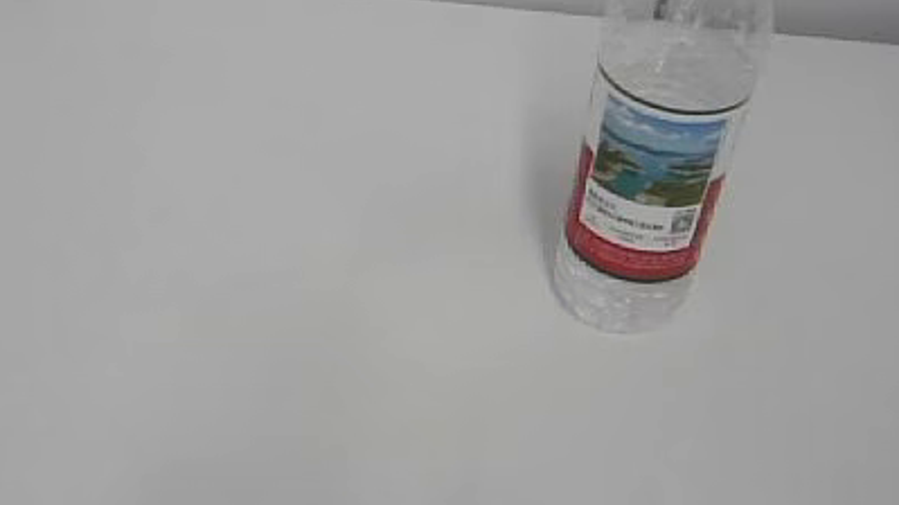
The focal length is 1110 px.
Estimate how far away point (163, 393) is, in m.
0.47
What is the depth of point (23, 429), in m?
0.45
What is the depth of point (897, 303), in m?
0.54
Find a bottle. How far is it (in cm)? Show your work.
Position in the image: (688, 19)
Endpoints: (596, 79), (740, 124)
Apparent size = √((740 - 596)² + (124 - 79)²) = 151 px
Physical size ≈ 5.8 cm
Distance from the camera = focal length × physical size / apparent size = 1110 × 5.8 / 151 = 42.6 cm
